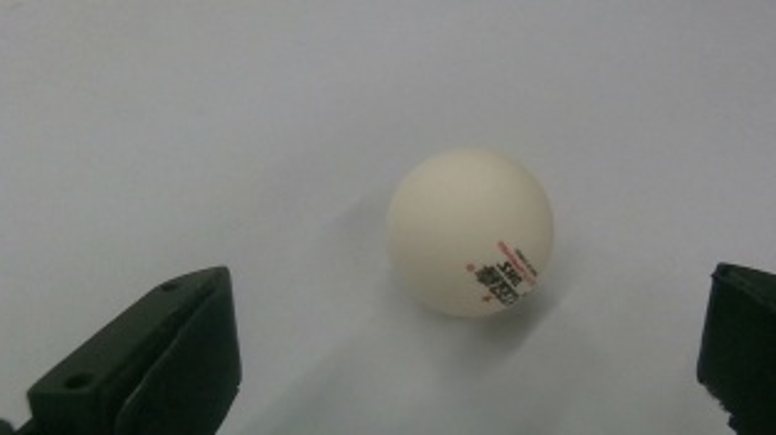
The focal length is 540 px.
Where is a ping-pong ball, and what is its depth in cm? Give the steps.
Position in the image: (470, 213)
Edge pixels: (470, 149), (470, 315)
Apparent size = 315 - 149 = 166 px
Physical size: about 3.7 cm
Depth = focal length * physical size / apparent size = 540 * 3.7 / 166 = 12.0 cm
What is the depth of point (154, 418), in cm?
6.7
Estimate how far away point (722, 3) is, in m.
0.250
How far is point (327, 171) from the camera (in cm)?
16.6
